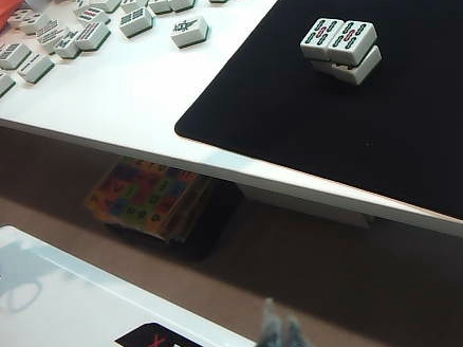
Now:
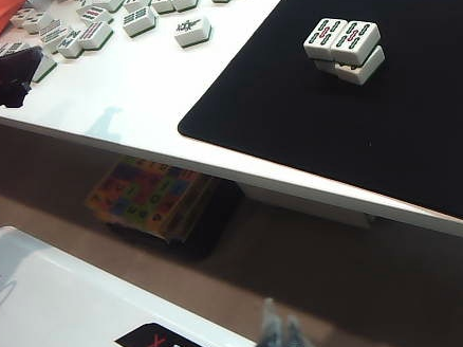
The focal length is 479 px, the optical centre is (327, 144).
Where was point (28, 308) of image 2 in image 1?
[26, 309]
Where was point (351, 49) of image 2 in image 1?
[347, 49]
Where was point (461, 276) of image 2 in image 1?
[460, 275]
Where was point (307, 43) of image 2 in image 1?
[303, 43]
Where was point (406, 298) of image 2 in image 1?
[405, 297]
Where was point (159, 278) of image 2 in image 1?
[158, 278]
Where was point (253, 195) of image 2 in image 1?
[252, 194]
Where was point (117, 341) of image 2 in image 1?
[117, 340]
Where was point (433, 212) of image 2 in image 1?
[430, 211]
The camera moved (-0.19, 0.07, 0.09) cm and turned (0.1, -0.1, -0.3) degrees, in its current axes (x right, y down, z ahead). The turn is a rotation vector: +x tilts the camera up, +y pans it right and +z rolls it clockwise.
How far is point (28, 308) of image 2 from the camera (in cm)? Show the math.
Same point in image 1: (26, 309)
Lens distortion: small
With the camera's turn undone = (26, 309) rotated by (-0.1, 0.1, 0.3) degrees = (26, 308)
Parallax in x = 26 − 28 = -2 px, too small to triangulate
Depth by eye ≈ 46.6 cm
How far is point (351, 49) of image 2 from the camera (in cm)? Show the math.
Same point in image 1: (347, 49)
Lens distortion: small
With the camera's turn undone = (347, 49) rotated by (-0.1, 0.1, 0.3) degrees = (348, 50)
Parallax in x = 348 − 351 = -3 px, too small to triangulate
Depth by eye ≈ 47.5 cm
